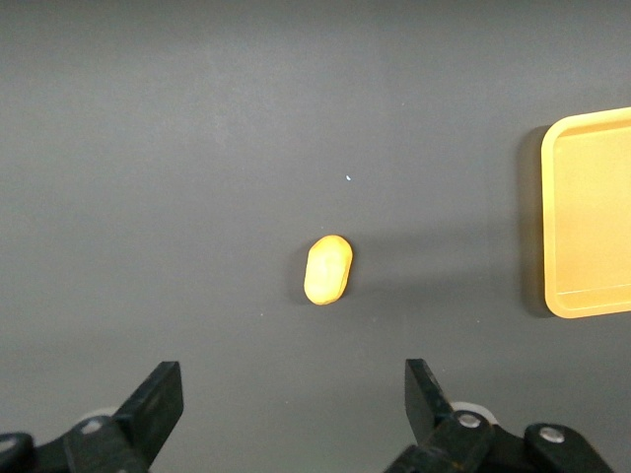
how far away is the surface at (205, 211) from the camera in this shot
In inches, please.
Estimated at 20.3in.

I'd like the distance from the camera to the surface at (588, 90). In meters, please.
Its depth is about 0.479m.

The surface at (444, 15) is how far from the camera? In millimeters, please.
Its depth is about 462mm.

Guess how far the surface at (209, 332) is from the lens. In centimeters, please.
55.4cm.

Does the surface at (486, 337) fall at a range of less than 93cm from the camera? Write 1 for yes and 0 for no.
1

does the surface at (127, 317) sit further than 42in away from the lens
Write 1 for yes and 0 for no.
0

